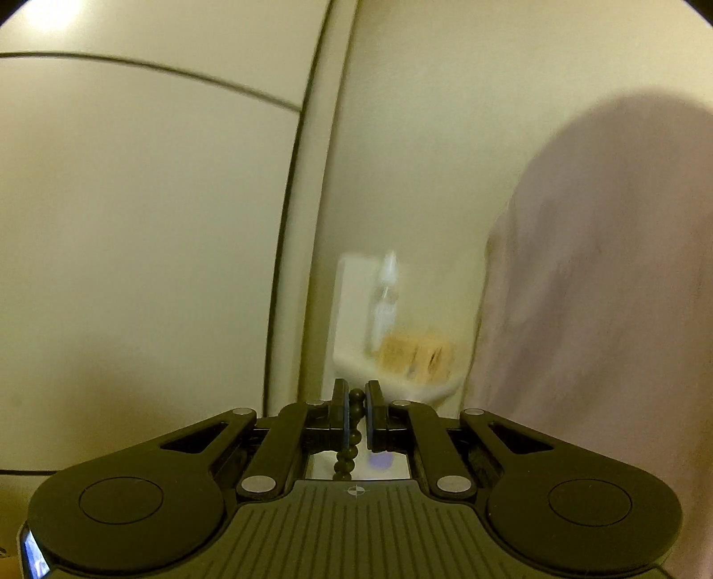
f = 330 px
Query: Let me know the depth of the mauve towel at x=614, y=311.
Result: 23.0 centimeters
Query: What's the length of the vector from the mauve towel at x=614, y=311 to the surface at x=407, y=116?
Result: 38.9 centimeters
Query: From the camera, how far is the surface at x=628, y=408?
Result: 21.3 centimeters
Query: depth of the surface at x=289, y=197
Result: 54.1 centimeters
